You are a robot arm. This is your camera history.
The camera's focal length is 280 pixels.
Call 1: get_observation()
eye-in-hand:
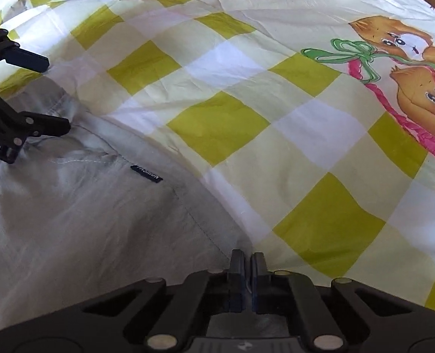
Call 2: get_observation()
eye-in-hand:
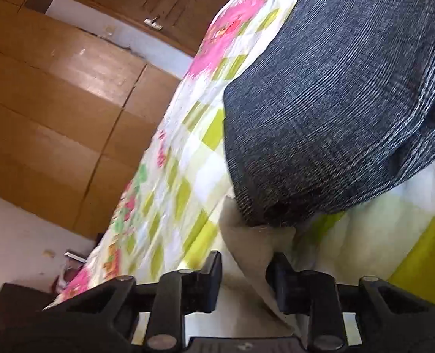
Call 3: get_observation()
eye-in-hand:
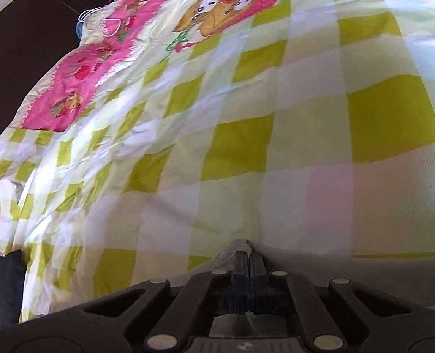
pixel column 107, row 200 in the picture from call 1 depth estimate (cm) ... 16
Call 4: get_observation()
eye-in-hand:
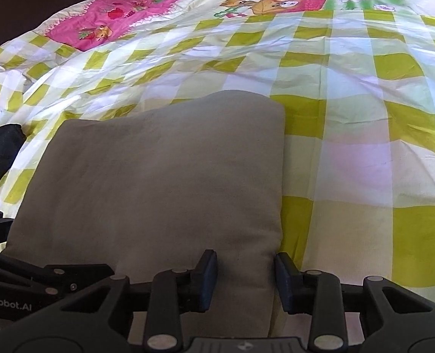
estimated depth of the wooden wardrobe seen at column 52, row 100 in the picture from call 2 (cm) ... 202
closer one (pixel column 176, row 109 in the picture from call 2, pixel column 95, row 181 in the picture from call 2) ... pixel column 176, row 109 in the picture from call 2
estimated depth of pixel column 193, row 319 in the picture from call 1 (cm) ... 6
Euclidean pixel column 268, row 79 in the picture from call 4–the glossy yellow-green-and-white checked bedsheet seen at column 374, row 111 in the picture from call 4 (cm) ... 12
